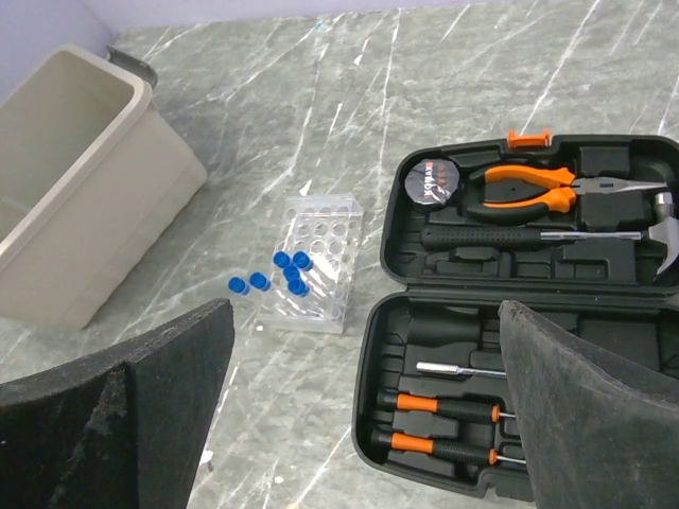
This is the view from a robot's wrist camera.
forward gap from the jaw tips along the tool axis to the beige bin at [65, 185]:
23.3cm
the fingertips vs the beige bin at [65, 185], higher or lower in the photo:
lower
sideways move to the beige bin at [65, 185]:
28.5cm to the left
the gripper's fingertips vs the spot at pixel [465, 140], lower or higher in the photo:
lower
